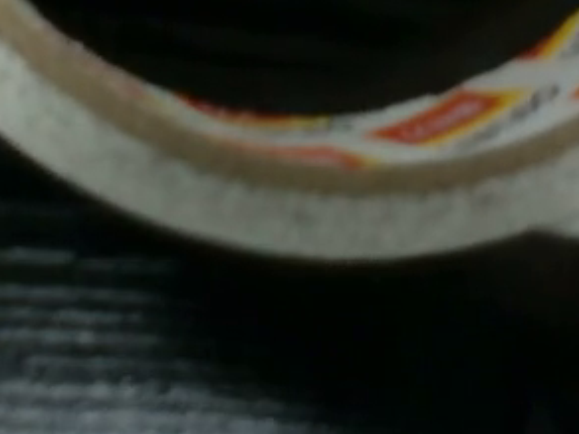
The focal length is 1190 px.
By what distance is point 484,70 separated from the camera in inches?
4.56

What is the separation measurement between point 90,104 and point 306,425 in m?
0.04

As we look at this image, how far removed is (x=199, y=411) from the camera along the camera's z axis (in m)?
0.12

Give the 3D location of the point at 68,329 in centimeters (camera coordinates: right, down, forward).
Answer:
(-2.1, 1.1, 11.3)

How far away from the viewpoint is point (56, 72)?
9.3 centimetres

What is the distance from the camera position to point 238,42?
110 millimetres

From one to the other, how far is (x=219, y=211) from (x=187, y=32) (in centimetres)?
1.9

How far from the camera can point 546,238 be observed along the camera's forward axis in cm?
12.3

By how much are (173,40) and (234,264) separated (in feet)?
0.07

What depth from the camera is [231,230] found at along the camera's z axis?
0.10m

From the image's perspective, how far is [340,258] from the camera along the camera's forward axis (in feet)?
0.34

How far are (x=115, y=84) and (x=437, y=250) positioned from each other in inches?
1.24

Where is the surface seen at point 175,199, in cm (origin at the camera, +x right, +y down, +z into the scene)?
(-0.9, -0.1, 9.8)

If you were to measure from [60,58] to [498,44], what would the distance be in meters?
0.04

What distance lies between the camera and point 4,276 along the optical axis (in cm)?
11.0

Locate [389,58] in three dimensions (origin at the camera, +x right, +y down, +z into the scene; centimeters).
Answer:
(0.9, -1.5, 11.4)

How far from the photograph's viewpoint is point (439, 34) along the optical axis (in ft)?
0.38
